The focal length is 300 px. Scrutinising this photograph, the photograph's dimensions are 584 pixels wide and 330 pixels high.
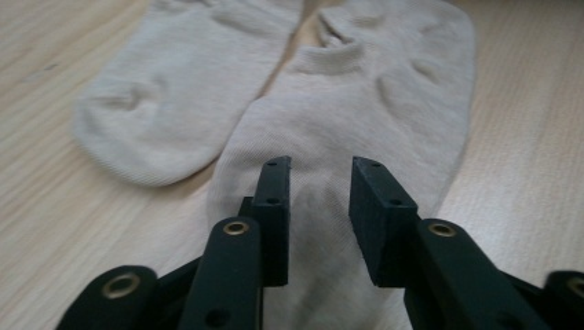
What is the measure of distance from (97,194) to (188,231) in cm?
4.2

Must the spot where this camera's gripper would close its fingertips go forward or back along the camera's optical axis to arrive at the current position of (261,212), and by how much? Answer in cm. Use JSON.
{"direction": "back", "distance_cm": 4.0}

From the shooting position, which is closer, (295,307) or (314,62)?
(295,307)

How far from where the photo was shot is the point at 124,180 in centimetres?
12.1

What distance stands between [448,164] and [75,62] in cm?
18.5

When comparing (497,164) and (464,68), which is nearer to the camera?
(497,164)

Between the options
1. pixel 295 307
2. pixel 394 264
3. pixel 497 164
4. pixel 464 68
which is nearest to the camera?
pixel 394 264

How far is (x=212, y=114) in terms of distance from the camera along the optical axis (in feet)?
0.444

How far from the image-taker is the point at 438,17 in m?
0.162

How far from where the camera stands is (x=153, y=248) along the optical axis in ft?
0.357

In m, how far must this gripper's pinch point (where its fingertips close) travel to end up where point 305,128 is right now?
0.025

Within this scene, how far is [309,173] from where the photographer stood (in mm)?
103

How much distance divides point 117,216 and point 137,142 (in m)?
0.033

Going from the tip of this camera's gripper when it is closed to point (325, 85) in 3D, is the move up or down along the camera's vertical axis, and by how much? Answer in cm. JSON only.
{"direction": "up", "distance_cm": 4.3}

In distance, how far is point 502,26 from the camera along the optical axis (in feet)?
0.525

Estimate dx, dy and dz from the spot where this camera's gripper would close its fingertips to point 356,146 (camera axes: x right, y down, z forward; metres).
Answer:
(0.016, -0.014, 0.010)

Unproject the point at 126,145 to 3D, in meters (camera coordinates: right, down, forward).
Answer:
(-0.071, -0.008, 0.129)

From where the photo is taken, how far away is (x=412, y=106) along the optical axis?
13.5 centimetres

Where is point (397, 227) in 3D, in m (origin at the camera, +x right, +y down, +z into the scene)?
(0.025, 0.015, 0.070)

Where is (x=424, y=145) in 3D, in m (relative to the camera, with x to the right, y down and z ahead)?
(0.057, -0.008, 0.126)

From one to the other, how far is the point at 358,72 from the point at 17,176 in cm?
15.5

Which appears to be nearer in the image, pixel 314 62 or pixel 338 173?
pixel 338 173

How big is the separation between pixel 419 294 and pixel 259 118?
83 millimetres

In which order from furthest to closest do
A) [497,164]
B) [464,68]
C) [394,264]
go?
[464,68] > [497,164] > [394,264]

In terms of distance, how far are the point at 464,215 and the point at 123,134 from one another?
14.6 cm

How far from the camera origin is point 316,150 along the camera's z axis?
0.112 m

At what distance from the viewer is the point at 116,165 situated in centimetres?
12.4
